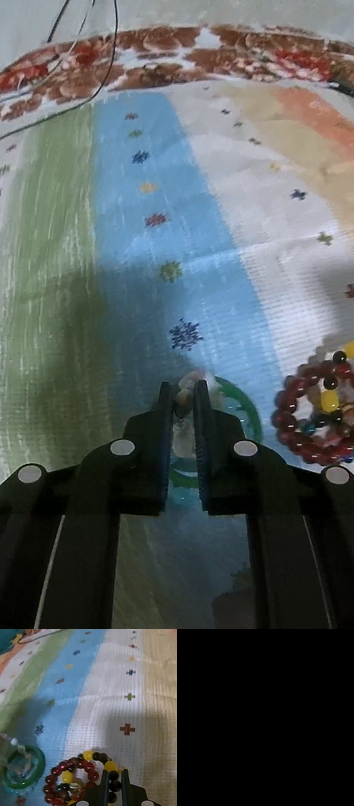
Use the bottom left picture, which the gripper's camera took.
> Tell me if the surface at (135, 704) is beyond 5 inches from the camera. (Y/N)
Y
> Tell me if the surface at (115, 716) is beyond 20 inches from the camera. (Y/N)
N
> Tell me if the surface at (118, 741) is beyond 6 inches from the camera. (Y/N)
Y
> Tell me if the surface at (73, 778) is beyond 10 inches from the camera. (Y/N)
N
